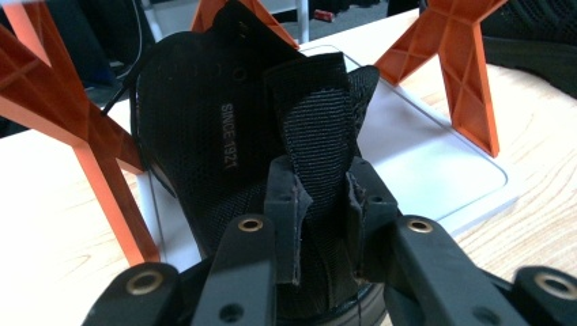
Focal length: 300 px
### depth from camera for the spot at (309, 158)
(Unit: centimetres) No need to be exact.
About 9 centimetres.

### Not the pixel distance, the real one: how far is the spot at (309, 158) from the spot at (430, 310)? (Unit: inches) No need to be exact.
About 2 inches.

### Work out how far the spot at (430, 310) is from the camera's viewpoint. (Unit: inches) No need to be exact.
About 2 inches.

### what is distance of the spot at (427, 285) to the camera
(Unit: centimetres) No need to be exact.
About 5 centimetres.

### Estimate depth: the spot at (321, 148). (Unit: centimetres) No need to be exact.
About 9 centimetres.

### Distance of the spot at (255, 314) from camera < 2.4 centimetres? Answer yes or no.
No.

